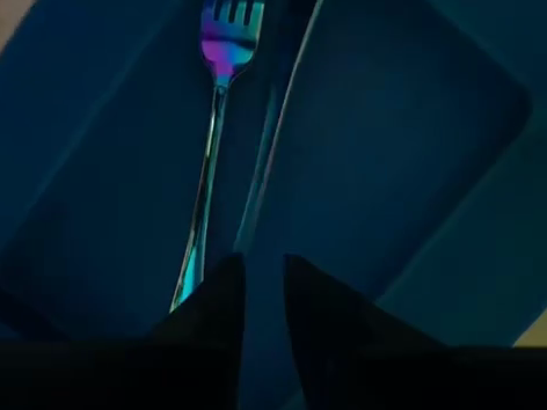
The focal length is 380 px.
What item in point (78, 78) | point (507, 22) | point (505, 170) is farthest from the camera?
point (505, 170)

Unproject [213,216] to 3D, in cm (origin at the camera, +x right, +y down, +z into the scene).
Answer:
(-2.9, 0.5, 18.1)

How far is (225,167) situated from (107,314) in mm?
95

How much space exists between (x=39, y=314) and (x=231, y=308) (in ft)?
0.519

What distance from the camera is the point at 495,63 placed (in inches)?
7.30

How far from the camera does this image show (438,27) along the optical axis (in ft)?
0.596

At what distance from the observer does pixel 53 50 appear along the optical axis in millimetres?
119

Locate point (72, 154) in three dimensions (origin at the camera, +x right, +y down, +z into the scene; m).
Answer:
(-0.096, -0.024, 0.171)

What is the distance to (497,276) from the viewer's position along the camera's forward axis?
150mm

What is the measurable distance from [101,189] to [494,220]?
0.589 feet

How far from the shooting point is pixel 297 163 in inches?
7.18

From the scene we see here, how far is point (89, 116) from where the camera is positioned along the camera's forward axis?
0.169 meters

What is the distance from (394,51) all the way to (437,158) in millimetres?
55

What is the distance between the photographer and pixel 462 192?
192 mm

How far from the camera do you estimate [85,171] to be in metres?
0.173

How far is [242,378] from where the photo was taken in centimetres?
19.3

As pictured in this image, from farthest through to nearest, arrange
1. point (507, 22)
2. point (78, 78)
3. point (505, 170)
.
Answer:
point (505, 170)
point (507, 22)
point (78, 78)

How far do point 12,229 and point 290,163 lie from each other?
140 millimetres

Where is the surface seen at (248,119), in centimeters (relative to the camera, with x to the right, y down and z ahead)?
(-1.2, -4.0, 17.7)

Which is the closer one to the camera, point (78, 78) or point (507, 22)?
point (78, 78)

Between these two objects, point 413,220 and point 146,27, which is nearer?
point 146,27

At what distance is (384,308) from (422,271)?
0.026 m
